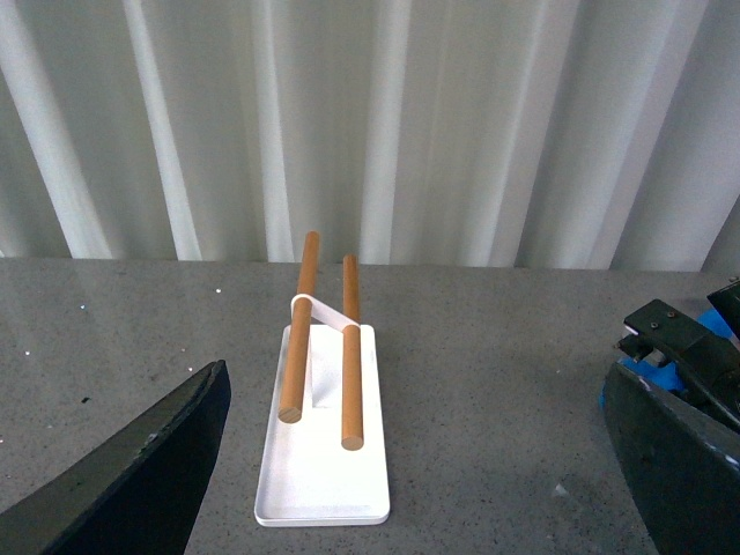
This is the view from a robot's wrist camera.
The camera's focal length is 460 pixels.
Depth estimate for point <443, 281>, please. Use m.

0.691 metres.

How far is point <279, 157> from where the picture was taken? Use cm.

61.9 centimetres.

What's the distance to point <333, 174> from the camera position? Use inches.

26.4 inches.

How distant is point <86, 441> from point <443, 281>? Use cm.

48.3 centimetres.

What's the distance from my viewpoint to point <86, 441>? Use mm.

419 millimetres.

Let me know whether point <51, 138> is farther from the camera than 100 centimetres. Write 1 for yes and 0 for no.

0

